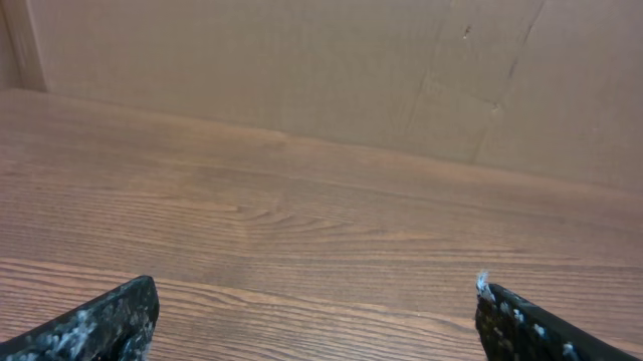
Operator: Identify the one closer to the camera: the spot at pixel (558,168) or the spot at pixel (393,41). Format: JSON
Robot: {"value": "spot at pixel (393,41)"}
Operator: How far off is the spot at pixel (144,152) from whoever took this picture in inches? Format: JSON
Robot: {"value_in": 18.4}
Operator: please estimate depth for the spot at pixel (135,215)
I need it in inches. Format: JSON
Robot: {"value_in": 13.9}
Operator: The spot at pixel (522,17) from the spot at pixel (558,168), distance in inches? Format: JSON
Robot: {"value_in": 12.0}
Operator: Tell me the distance from the viewpoint to the spot at pixel (129,42). I need it in inches. Format: JSON
Robot: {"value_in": 21.6}
Operator: Find the real distance, not the image one, between the spot at pixel (129,42) and the spot at pixel (393,41). I need it in inches. Format: JSON
Robot: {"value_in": 17.5}
Operator: Range to the spot at pixel (238,292) in inches? Format: JSON
Robot: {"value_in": 11.4}
